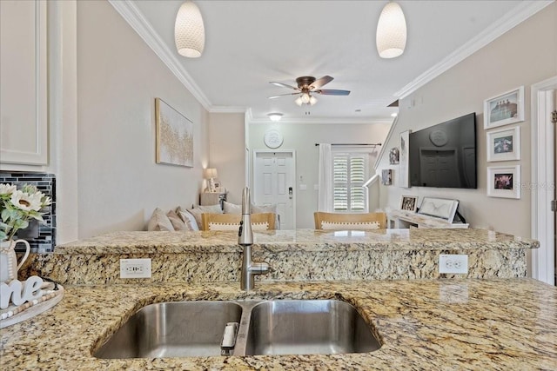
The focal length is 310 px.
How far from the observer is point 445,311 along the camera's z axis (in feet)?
2.98

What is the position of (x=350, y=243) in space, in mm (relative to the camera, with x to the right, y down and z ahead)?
(283, 230, 1209)

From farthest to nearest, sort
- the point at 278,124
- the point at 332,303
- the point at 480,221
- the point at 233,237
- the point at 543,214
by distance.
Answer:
the point at 278,124, the point at 480,221, the point at 543,214, the point at 233,237, the point at 332,303

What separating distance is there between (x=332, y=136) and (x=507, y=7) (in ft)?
14.6

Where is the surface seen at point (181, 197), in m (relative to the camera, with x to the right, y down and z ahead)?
(-1.28, 0.16, 4.04)

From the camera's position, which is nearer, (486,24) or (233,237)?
(233,237)

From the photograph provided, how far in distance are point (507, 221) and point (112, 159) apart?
3.37 m

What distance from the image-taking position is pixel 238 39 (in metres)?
3.03

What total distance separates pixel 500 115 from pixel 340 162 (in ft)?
13.8

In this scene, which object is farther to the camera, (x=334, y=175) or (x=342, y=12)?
(x=334, y=175)

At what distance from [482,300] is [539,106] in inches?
88.9

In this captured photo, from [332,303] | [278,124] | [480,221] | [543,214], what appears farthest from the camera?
[278,124]

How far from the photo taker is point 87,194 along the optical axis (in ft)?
6.22

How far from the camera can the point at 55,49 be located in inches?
50.2

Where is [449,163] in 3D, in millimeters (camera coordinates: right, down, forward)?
(2039, -259, 3654)

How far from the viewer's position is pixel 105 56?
2125 millimetres

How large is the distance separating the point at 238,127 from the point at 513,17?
14.0 feet

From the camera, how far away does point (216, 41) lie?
3.06m

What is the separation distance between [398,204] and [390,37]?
3926 mm

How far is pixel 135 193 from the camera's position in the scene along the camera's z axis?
2582 millimetres

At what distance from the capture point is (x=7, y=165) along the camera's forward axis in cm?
114

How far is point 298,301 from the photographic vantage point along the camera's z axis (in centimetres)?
108

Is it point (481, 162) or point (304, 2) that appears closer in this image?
point (304, 2)
